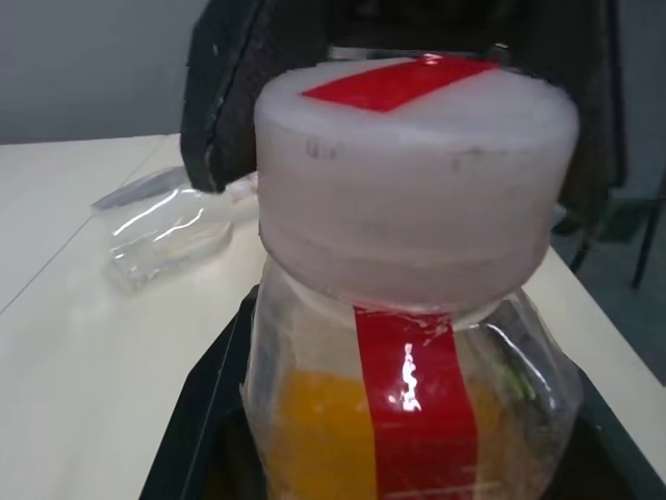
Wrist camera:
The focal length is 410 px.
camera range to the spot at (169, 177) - 28.7 centimeters
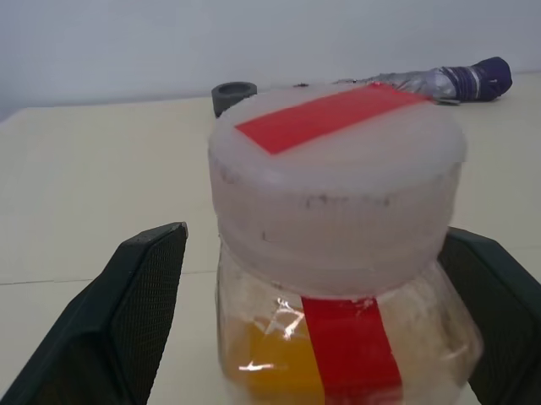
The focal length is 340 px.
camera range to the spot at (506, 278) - 6.5 centimeters
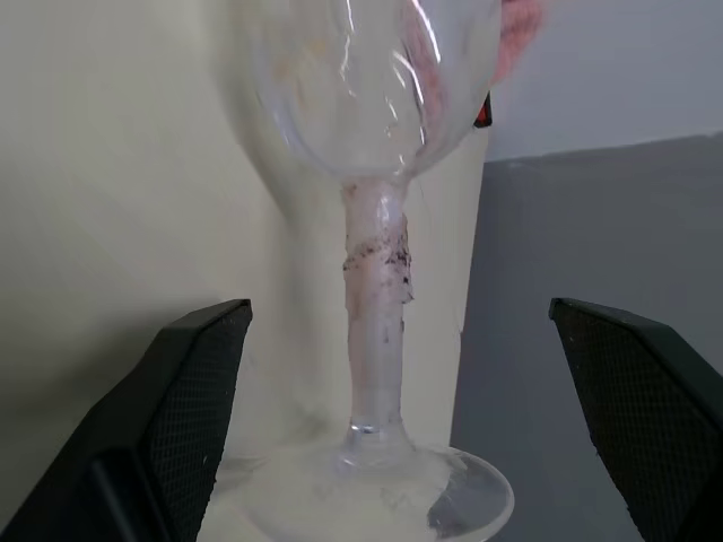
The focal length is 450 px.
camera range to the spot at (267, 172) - 14.6 centimeters
